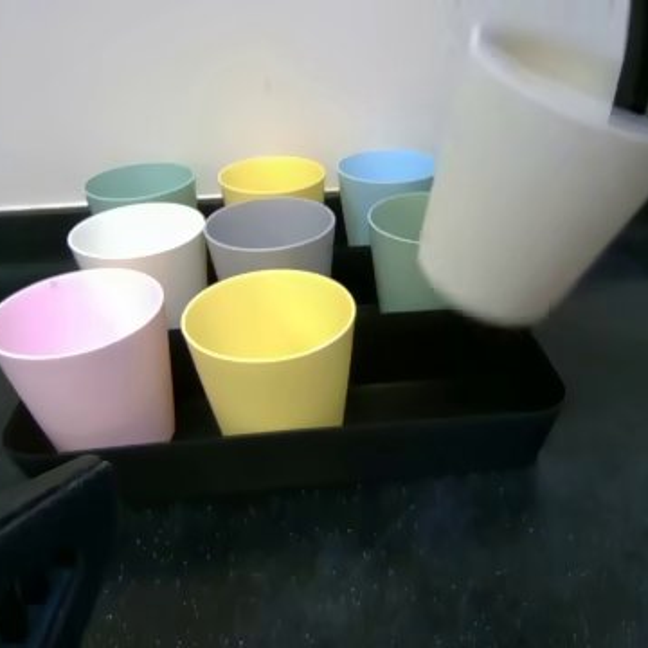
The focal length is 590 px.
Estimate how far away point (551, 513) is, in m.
0.27
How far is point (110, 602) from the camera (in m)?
0.23
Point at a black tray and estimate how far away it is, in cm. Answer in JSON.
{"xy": [454, 380], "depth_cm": 34.6}
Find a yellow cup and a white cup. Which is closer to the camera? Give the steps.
Yellow cup: at (265, 323), depth ≈ 29.9 cm
White cup: at (553, 164), depth ≈ 16.2 cm
Comparison: 16.2 < 29.9
Closer: white cup
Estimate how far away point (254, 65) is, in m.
0.42
